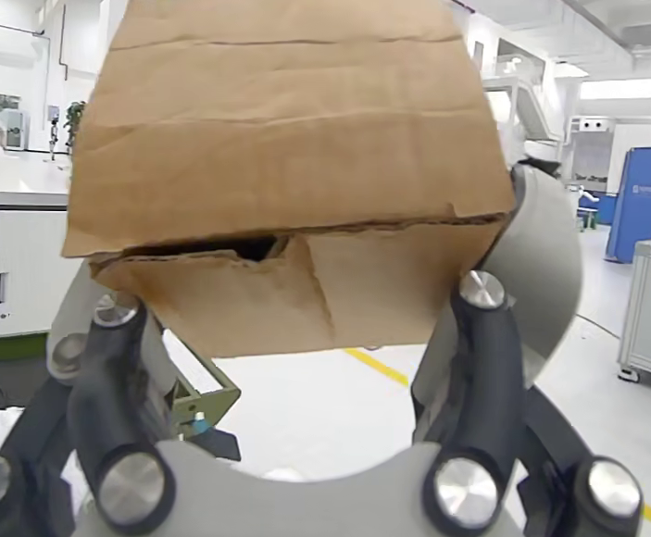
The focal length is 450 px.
### Ranking pixel (x=32, y=309) and pixel (x=636, y=324) by distance from the camera, which comes out farther?
Pixel (x=636, y=324)

### So how far away from us is pixel (x=237, y=299) in this picture? Roughly is fine. Spell it out.
Ten centimetres

### The carton seen at (x=289, y=111) closer than pixel (x=555, y=390)? True or false? It may not be in the frame, in which case answer can't see it.
True

